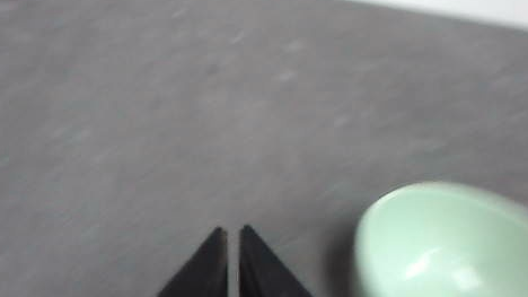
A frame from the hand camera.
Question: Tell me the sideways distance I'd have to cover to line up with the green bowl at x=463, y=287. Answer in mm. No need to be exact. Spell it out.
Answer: one hundred thirty-seven millimetres to the right

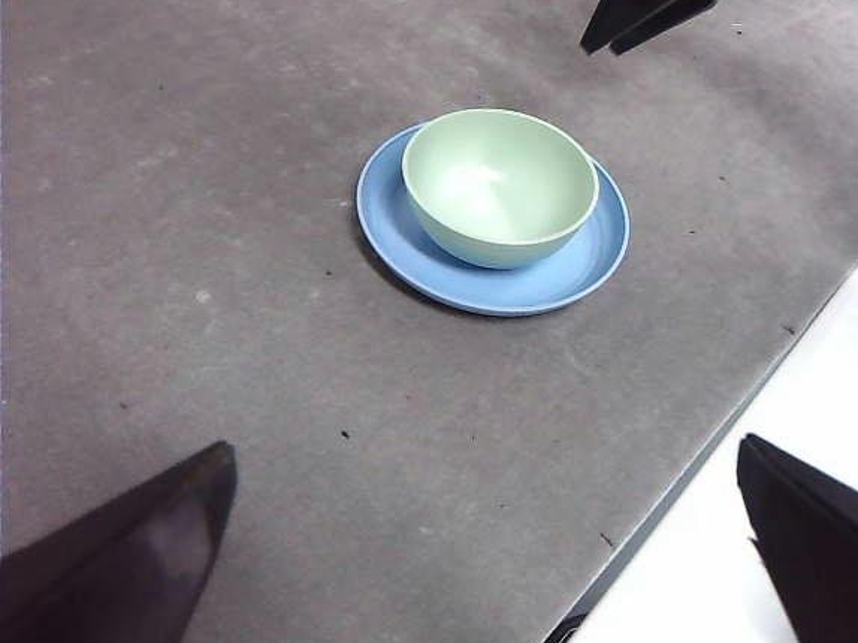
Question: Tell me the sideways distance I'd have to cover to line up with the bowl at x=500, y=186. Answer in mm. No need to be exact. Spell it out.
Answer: seven millimetres to the right

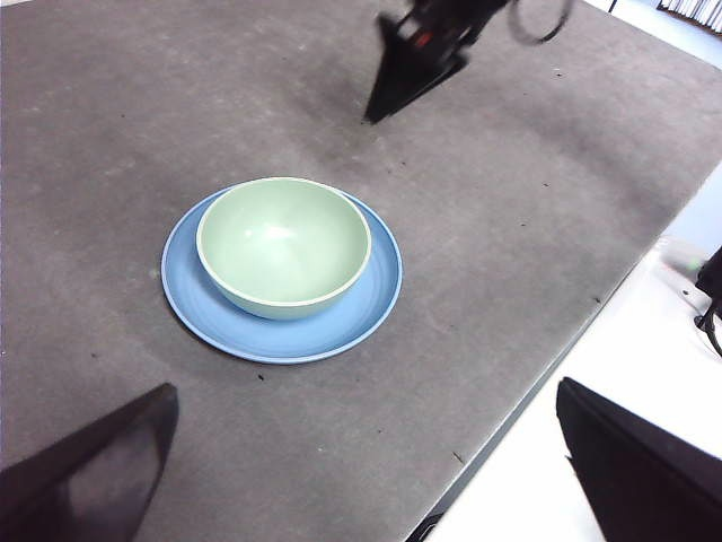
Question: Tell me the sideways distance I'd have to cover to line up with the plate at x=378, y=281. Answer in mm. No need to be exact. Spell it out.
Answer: seven millimetres to the right

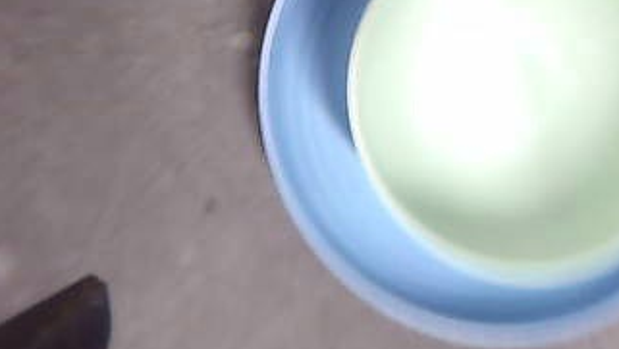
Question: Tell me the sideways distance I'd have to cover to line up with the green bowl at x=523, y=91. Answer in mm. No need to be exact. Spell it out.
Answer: thirty-six millimetres to the right

